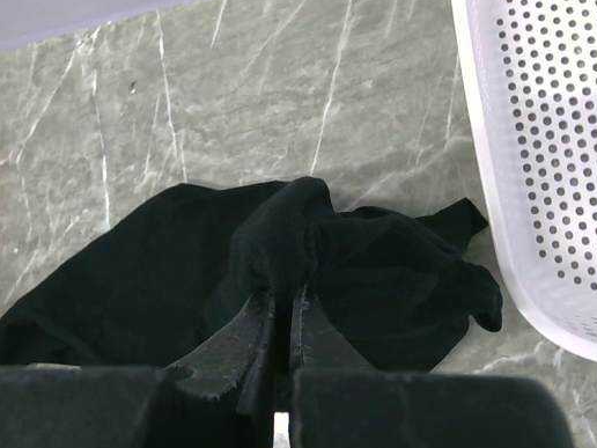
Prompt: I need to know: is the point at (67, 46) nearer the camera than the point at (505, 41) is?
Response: Nope.

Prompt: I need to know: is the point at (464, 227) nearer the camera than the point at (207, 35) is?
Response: Yep.

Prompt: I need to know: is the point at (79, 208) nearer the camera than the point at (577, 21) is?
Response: Nope.

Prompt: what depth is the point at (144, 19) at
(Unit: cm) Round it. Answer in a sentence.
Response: I'd estimate 54 centimetres.

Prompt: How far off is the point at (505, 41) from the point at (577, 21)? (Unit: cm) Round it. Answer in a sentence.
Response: I'd say 6 centimetres.

